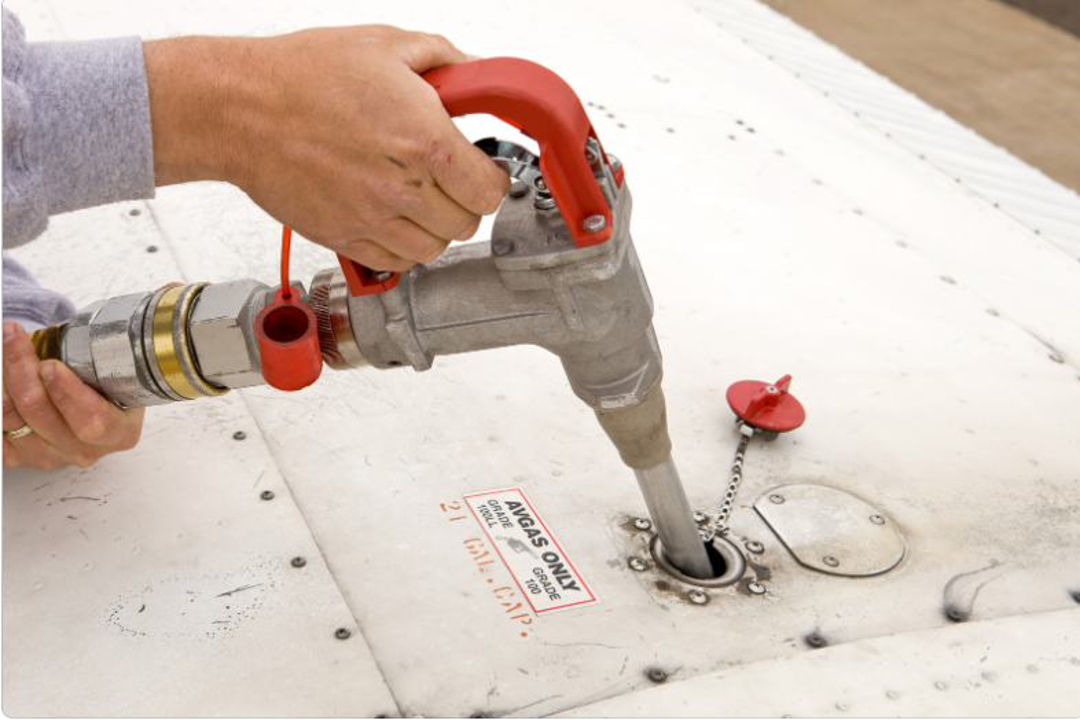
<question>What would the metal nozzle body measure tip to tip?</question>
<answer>around 31.7 cm</answer>
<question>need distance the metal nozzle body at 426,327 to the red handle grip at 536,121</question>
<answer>around 13.0 cm</answer>
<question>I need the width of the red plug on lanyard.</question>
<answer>around 3.2 cm</answer>
